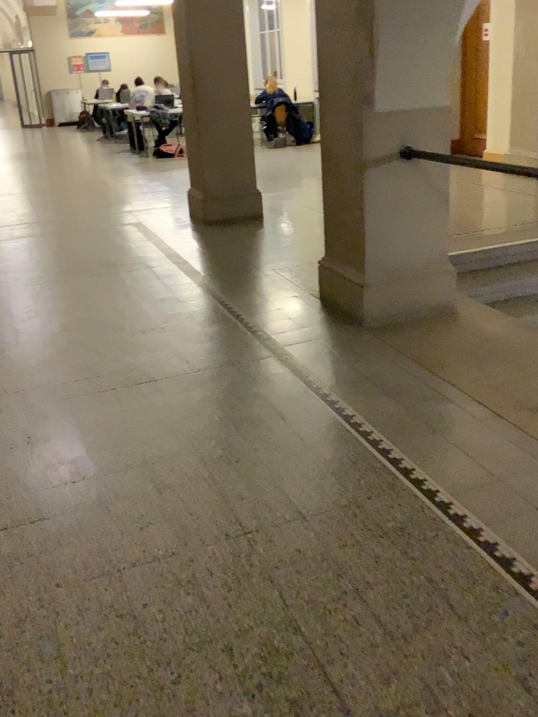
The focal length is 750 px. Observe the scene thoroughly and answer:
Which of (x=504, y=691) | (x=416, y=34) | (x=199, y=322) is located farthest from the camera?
(x=199, y=322)

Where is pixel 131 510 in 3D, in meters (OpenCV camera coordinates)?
(-0.47, 0.52, 2.64)

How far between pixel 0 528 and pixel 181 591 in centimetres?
77

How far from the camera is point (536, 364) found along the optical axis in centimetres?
350

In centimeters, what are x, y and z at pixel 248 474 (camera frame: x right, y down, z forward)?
(-7, 43, 279)

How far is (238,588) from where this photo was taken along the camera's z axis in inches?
86.6

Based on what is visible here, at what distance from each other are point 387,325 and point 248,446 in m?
1.44

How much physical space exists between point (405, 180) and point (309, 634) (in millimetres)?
2671

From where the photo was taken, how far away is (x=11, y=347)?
13.9ft

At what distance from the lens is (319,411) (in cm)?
324

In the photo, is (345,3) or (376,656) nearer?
(376,656)

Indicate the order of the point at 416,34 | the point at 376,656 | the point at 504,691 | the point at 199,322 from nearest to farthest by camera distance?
the point at 504,691 → the point at 376,656 → the point at 416,34 → the point at 199,322

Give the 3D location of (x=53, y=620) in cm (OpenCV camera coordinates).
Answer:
(-59, 72, 215)

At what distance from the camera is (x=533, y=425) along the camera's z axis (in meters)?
2.97

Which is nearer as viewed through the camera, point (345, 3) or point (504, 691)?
point (504, 691)

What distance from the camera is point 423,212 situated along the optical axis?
407 centimetres

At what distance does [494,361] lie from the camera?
141 inches

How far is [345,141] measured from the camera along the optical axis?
3930 millimetres

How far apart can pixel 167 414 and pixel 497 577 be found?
1646 millimetres

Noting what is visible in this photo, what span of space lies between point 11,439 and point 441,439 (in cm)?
177

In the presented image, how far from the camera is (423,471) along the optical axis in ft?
8.91

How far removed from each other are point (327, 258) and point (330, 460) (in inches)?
71.3
